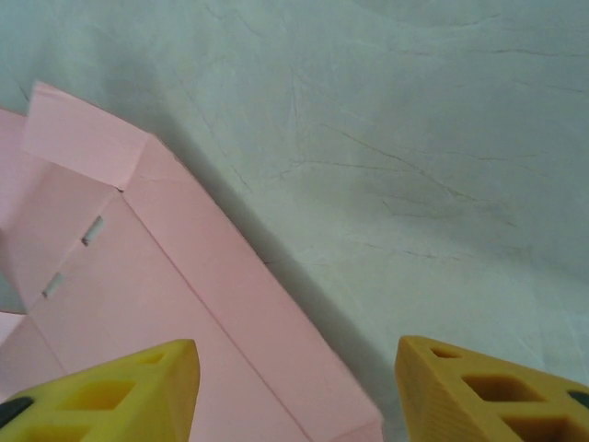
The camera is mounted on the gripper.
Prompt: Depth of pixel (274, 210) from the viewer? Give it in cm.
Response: Roughly 14.9 centimetres.

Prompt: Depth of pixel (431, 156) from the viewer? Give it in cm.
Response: Roughly 12.6 centimetres.

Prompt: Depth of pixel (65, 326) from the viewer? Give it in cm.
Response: Roughly 19.8 centimetres.

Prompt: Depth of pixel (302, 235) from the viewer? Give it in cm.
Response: Roughly 14.5 centimetres.

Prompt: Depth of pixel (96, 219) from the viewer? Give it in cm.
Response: Roughly 18.4 centimetres.

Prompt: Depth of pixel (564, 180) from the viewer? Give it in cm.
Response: Roughly 11.3 centimetres.

